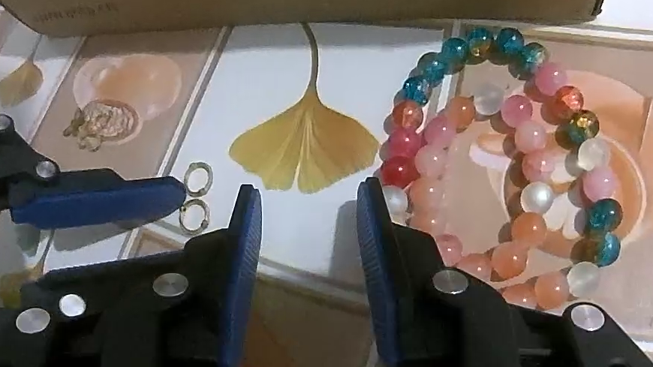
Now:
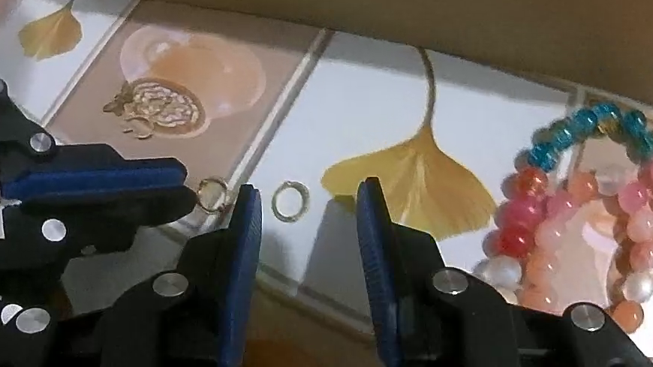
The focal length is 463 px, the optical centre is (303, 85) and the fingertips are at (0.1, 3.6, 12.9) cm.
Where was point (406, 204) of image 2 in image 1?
[299, 159]
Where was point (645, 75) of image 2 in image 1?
out of view
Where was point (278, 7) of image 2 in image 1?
[188, 17]
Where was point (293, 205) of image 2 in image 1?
[201, 182]
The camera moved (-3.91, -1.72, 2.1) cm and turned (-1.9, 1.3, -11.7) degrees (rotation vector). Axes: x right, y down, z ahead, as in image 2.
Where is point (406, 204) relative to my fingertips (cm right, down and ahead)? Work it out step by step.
Match in image 1: (299, 159)
Lens distortion: small
Without the rotation = (299, 159) rotated by (1.9, -1.3, 11.7) degrees = (275, 140)
Disparity in x = 275 - 406 = -131 px
Pixels from centre = 275 - 303 = -28 px
Depth = (focal length * move right - pixels from centre * move ahead) / disparity = (463 * (-3.91) - (-28) * 2.1) / (-131) = (-1810.33 - (-58.8)) / (-131) = -1751.53 / (-131) = 13.4 cm
Right of the camera: about 3.1 cm
Down from the camera: about 3.6 cm
Offset = (right, down, depth) - fingertips = (3.1, 3.6, 13.4) - (0.1, 3.6, 12.9) = (3.0, 0.0, 0.5) cm
If I closed now, would that point be between the fingertips? maybe
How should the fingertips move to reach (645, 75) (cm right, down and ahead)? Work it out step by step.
Match in image 1: out of view, so can't triangulate
Depth: about 11.5 cm
Right of the camera: about 10.6 cm
Down from the camera: about -0.3 cm
Offset = (right, down, depth) - fingertips = (10.6, -0.3, 11.5) - (0.1, 3.6, 12.9) = (10.5, -3.9, -1.4) cm
If I closed now, would that point be between the fingertips? no
